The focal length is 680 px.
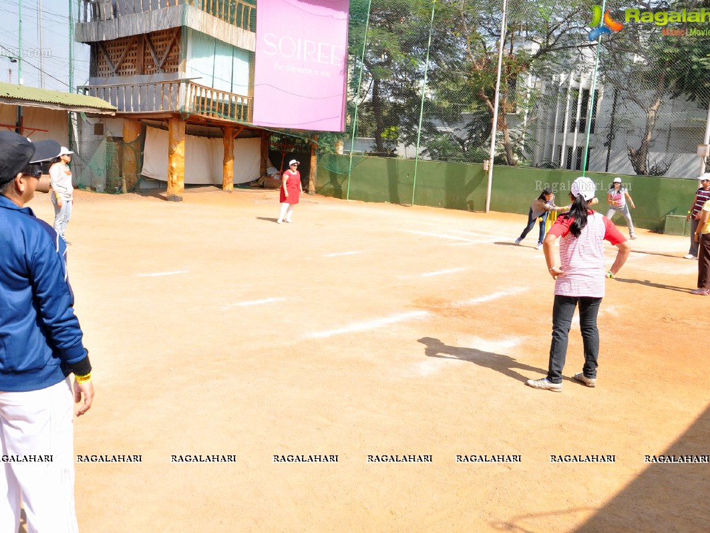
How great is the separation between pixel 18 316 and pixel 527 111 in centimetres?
2611

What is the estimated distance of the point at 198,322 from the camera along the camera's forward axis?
7.21 m

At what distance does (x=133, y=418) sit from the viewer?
15.2 ft

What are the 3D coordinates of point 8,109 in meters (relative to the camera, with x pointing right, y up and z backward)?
(-12.39, 5.61, -24.08)

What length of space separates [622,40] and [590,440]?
21671mm

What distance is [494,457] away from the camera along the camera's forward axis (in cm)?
434

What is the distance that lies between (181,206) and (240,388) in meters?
16.8

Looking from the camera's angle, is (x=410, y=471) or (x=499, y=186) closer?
(x=410, y=471)

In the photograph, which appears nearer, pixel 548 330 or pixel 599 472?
pixel 599 472

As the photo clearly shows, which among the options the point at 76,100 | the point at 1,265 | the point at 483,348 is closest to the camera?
the point at 1,265

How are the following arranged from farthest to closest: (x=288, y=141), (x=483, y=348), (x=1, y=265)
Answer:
(x=288, y=141) → (x=483, y=348) → (x=1, y=265)

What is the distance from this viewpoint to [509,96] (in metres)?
26.2

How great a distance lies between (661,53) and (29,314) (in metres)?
24.1

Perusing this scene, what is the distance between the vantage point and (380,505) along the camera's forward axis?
12.2 feet

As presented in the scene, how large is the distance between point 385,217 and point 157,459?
17.2 meters

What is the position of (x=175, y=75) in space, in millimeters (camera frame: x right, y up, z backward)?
(-6479, 6887, -24356)

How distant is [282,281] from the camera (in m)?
9.64

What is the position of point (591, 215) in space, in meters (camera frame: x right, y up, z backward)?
(1.96, 0.42, -5.66)

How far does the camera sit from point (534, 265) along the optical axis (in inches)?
490

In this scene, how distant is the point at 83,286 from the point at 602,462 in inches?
267

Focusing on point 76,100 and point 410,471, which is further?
point 76,100

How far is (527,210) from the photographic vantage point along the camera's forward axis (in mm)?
23626

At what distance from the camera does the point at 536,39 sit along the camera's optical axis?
86.9ft
